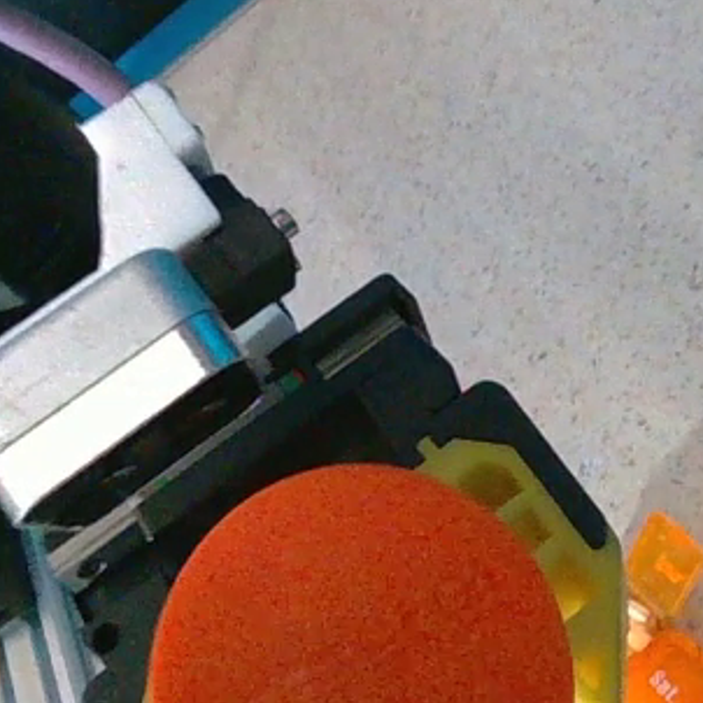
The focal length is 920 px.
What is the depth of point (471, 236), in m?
0.522
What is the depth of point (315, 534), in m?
0.108
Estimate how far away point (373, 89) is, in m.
0.609
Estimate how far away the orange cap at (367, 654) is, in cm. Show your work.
Physical size ≈ 4.8 cm
Opposite edges: (152, 654), (569, 654)
Size in the image = 569 - 152 = 417 px
Distance = focal length × physical size / size in the image = 920 × 4.8 / 417 = 10.6 cm
